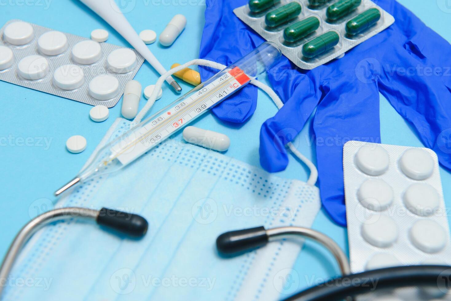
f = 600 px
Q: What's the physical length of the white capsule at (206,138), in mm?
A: Estimated 21 millimeters.
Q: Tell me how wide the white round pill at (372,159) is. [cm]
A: Looks like 1.3 centimeters.
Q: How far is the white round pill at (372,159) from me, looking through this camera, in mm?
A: It's about 252 millimeters away.
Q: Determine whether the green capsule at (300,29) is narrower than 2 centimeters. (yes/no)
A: Yes
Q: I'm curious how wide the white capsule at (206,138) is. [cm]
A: The white capsule at (206,138): about 0.7 centimeters.
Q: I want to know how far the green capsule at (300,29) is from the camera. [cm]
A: It's roughly 28.8 centimeters from the lens.
